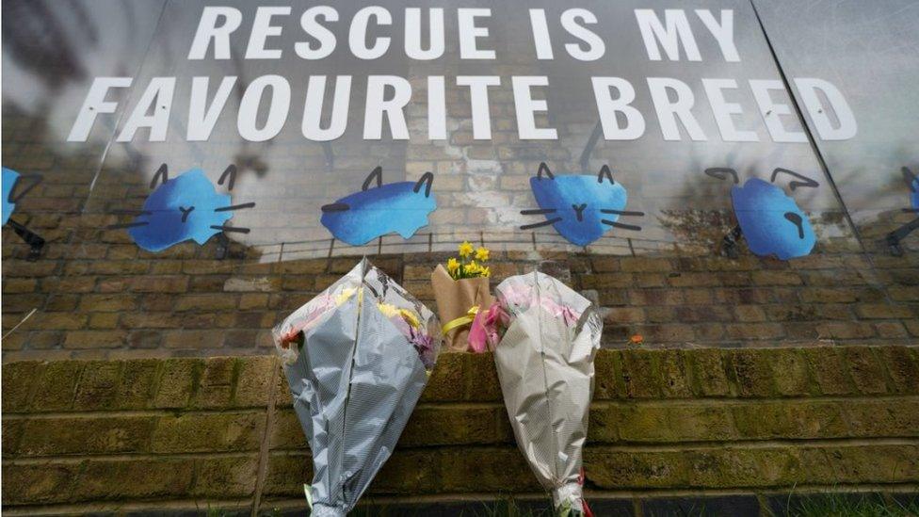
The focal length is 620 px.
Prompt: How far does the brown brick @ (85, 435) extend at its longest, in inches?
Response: About 9.0 in, I think.

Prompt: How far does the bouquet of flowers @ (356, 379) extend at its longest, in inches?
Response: About 15.5 in, I think.

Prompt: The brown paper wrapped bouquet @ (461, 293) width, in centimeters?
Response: Maybe 12.4 cm.

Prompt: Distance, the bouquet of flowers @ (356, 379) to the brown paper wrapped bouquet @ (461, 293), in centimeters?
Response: Estimated: 43.1 cm.

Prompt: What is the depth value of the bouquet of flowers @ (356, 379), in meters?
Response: 0.957 m or so.

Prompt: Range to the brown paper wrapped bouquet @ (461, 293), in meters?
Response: Around 1.341 m.

